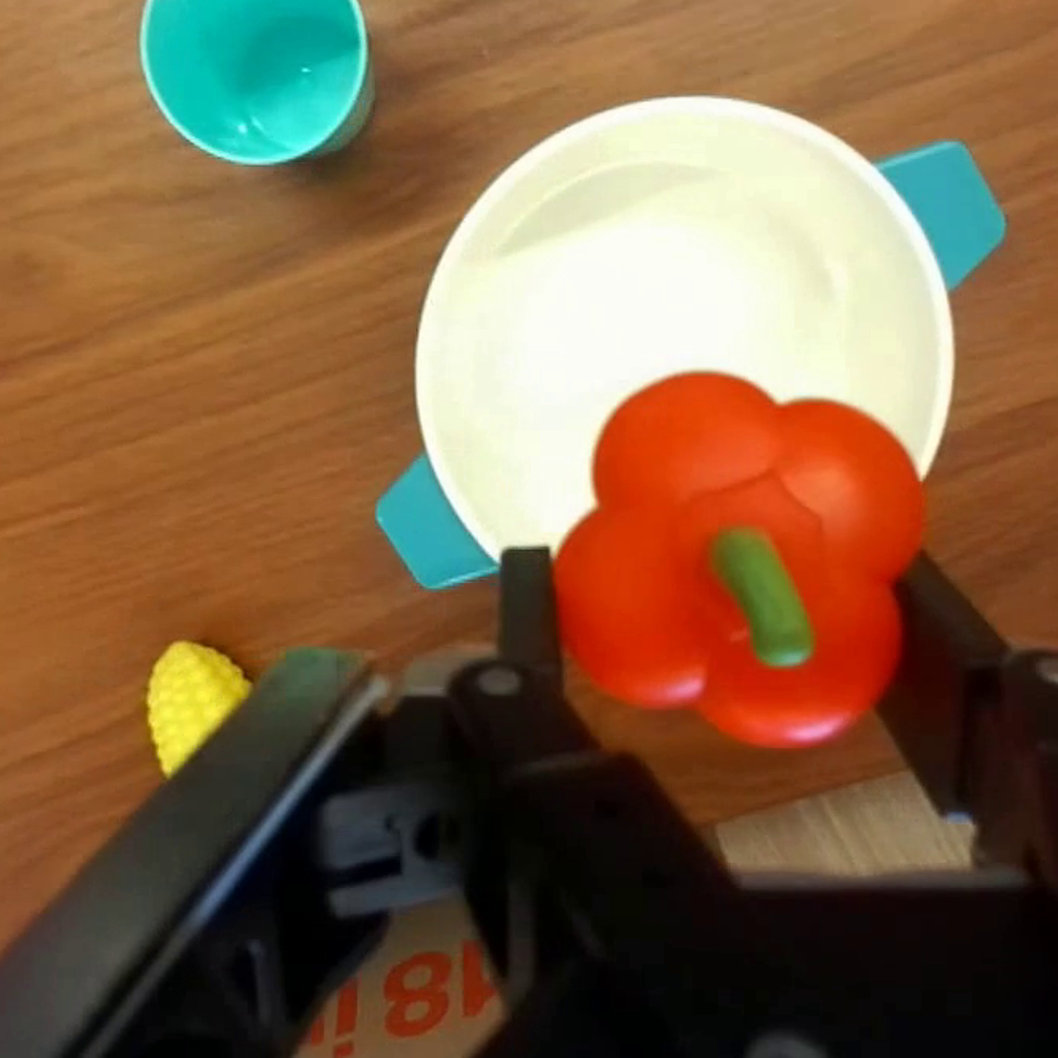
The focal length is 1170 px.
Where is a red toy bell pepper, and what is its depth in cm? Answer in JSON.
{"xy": [737, 555], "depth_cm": 13.7}
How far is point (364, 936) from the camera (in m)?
0.119
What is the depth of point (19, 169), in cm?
32.7
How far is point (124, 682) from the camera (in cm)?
36.1
